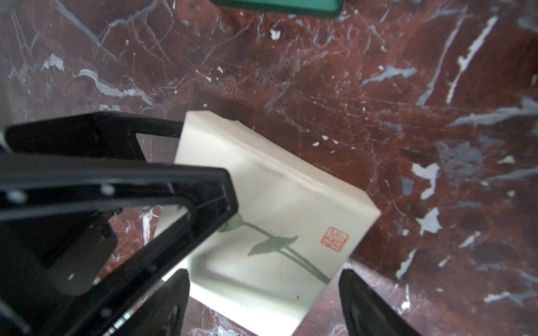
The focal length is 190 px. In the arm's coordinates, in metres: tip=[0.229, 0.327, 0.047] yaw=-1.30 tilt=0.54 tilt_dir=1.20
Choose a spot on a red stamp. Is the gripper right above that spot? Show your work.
Red stamp: at (335, 238)
Where the gripper would land: (263, 276)
Gap right in the image ≈ 0.032 m
Gap up in the image ≈ 0.027 m
Image right, in the arm's axes = (cos(yaw), sin(yaw)) = (cos(-1.30), sin(-1.30)) = (0.267, -0.964)
Image up, in the arm's axes = (-sin(yaw), cos(yaw)) = (0.964, 0.267)
Move = gap right * image right + gap up * image up = 0.032 * (0.267, -0.964) + 0.027 * (0.964, 0.267) = (0.035, -0.024) m
New position = tip + move = (0.229, 0.327) + (0.035, -0.024) = (0.264, 0.303) m
Length of the move = sqrt(0.035^2 + (-0.024)^2) = 0.042 m
Lined up (within 0.02 m)? 0.042 >= 0.02, so no
